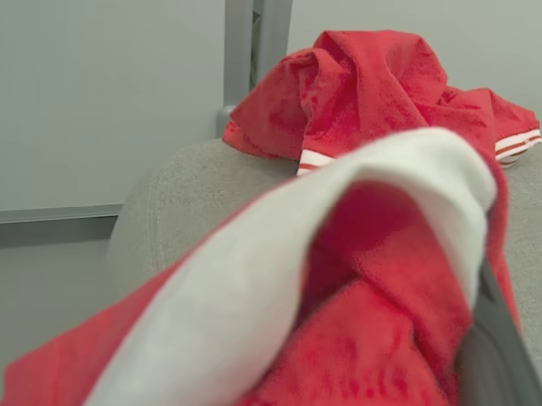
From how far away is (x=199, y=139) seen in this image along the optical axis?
0.762 meters

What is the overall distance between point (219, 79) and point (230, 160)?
1.088 feet

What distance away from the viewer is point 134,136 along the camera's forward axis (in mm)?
748

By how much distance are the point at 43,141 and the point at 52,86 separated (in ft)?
0.255

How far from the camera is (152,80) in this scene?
27.78 inches

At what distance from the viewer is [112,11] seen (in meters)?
0.653

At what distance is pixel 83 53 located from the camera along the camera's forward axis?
676mm

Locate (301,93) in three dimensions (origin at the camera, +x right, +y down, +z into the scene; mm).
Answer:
(19, -68, 317)

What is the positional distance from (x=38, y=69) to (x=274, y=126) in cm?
43.7

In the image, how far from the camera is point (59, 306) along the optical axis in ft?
2.482

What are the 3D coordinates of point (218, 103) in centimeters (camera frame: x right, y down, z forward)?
(-6.8, -13.9, 73.5)

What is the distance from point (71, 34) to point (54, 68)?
0.049m

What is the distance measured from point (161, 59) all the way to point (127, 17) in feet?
0.198

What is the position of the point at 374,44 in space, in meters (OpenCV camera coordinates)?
(0.062, -0.098, 0.302)

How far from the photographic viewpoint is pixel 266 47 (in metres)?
0.702

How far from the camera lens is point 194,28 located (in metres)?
0.675

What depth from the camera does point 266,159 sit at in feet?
1.340
